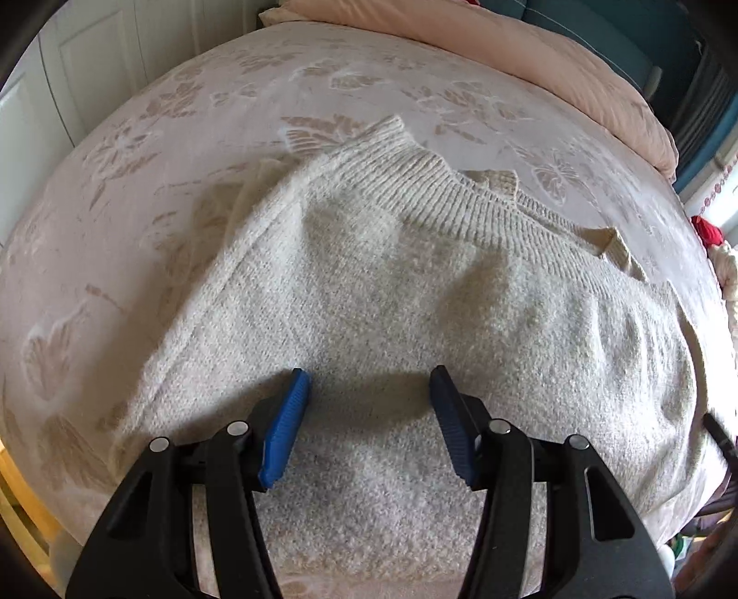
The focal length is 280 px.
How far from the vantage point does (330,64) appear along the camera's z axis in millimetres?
297

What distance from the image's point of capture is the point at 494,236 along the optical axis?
16.3 centimetres

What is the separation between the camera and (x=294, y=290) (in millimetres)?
131

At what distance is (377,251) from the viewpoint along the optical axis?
148 mm

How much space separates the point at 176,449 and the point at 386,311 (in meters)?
0.107

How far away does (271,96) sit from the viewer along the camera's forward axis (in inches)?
9.10

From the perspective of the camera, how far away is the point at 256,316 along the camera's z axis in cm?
12.1

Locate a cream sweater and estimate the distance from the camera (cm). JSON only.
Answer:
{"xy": [415, 323], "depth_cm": 13.5}

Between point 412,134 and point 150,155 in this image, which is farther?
point 412,134

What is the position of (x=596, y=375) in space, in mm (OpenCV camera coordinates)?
(141, 46, 128)

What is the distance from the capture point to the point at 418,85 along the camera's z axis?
304mm

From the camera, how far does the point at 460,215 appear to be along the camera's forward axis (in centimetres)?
16.6

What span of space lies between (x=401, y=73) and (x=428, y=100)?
0.324ft

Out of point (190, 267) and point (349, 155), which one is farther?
point (349, 155)

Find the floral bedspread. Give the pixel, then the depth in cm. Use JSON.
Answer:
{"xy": [139, 184], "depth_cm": 15.4}

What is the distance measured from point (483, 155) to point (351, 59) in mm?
281

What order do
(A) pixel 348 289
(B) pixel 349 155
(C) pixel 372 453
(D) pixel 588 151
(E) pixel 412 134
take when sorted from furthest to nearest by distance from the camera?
(D) pixel 588 151 → (E) pixel 412 134 → (B) pixel 349 155 → (A) pixel 348 289 → (C) pixel 372 453

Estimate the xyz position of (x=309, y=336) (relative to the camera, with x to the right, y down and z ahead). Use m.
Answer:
(-0.026, 0.016, 0.125)

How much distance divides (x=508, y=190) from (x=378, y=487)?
222mm
